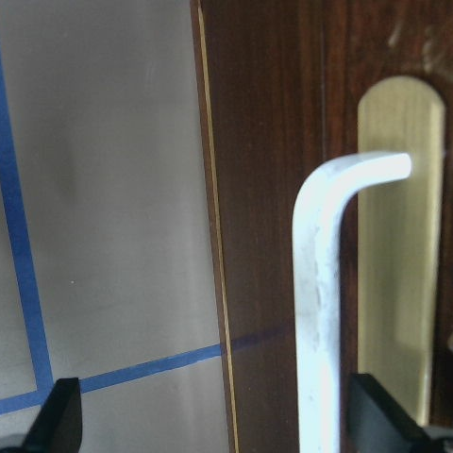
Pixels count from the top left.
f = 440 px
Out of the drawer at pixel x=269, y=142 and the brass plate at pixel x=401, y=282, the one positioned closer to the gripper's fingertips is the brass plate.
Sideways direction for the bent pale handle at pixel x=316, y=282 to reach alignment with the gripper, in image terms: left.
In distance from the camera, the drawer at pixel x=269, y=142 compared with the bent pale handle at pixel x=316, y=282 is farther.
